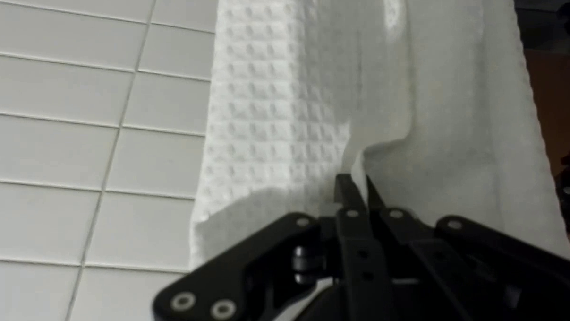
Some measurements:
what is distance of the spot at (106, 83) to the camera
approximately 17.6 inches
Which has more distance from the camera: the spot at (89, 229) or the spot at (364, 212)?
the spot at (89, 229)
Length of the straight line joining the spot at (107, 179) and the spot at (388, 281)?
approximately 15.9 inches
depth of the spot at (182, 88)
approximately 17.7 inches
